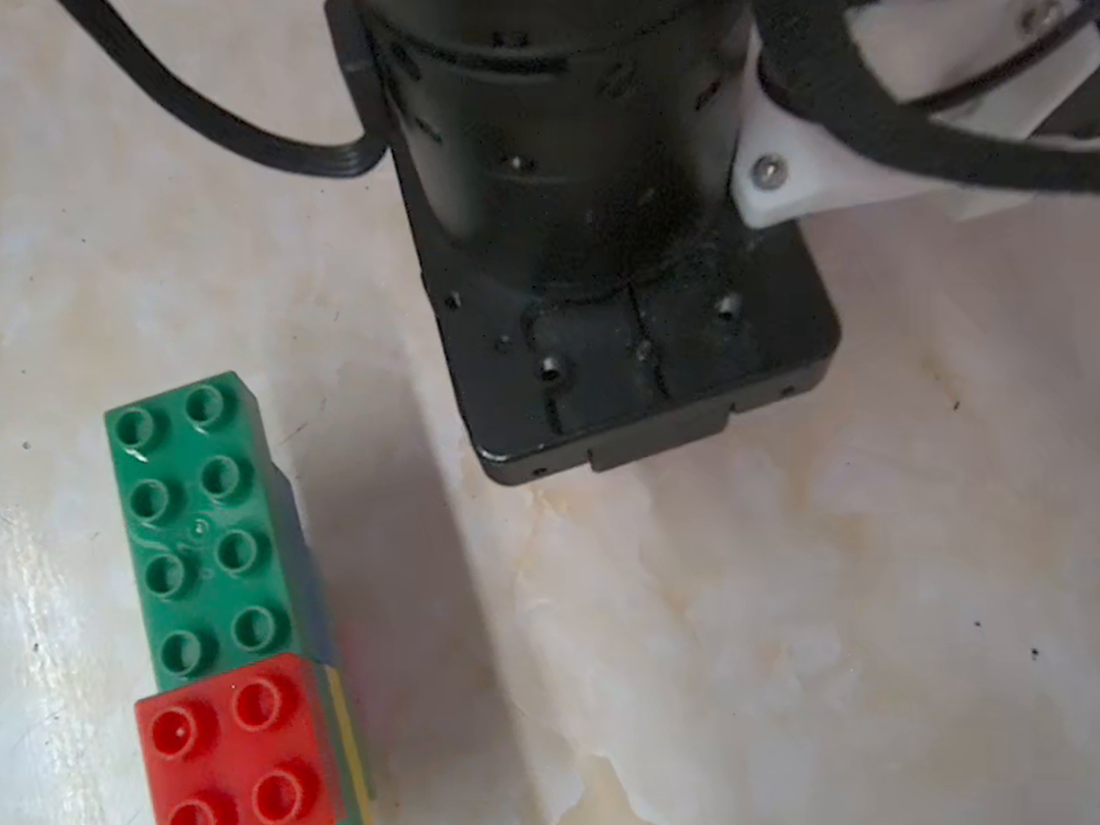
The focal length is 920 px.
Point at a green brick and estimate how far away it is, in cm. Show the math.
Position in the image: (199, 486)
Edges: (131, 550), (278, 515)
Apparent span = √((278 - 131)² + (550 - 515)²) = 151 px
Physical span ≈ 3.3 cm
Depth = focal length × physical span / apparent span = 920 × 3.3 / 151 = 20.1 cm
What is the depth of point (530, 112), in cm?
12.7
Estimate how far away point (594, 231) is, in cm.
15.0
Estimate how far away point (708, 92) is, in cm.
13.5
